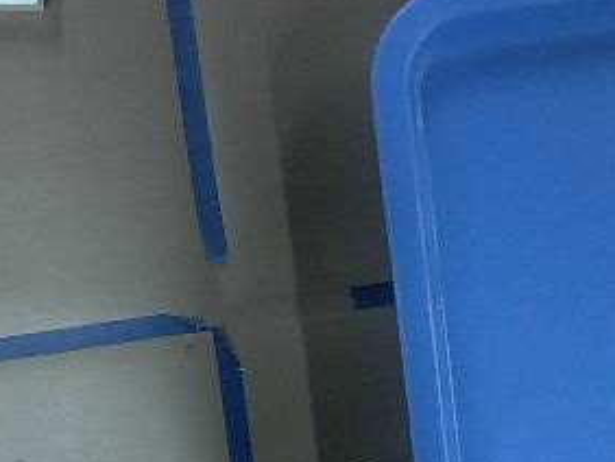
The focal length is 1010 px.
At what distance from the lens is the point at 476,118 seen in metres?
0.437

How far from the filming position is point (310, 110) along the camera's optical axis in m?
0.431

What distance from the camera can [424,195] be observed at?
17.10 inches

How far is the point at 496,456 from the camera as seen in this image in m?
0.448

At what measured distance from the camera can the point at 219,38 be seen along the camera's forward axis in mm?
424

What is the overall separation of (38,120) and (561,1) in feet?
0.694

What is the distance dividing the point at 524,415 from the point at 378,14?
183 millimetres

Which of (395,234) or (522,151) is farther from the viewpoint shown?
(522,151)

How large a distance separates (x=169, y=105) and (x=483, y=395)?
18.4 cm

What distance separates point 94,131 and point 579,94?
0.662 feet

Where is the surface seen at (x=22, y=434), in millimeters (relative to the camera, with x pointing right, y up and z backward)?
(-124, -89, -425)

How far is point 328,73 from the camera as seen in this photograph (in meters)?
0.430

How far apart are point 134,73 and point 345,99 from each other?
8.9 centimetres

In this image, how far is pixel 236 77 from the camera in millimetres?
426

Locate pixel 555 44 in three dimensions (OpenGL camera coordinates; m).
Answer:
(0.101, 0.076, -0.438)

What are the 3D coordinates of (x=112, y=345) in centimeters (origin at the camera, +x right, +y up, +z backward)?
(-8.4, -4.9, -42.7)

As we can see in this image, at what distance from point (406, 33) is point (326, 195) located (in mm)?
74

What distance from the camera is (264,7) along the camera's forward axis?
0.426 metres

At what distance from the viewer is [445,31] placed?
1.349ft
